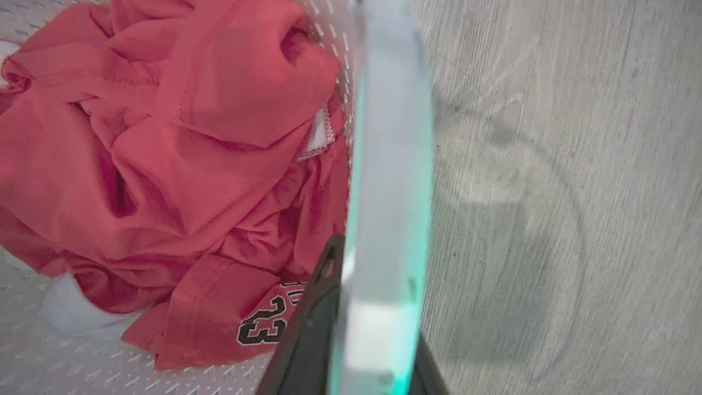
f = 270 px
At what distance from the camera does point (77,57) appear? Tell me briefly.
0.121 m from the camera.
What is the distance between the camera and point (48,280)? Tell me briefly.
Estimated at 0.158 m.
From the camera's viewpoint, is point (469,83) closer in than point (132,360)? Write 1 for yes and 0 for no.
0
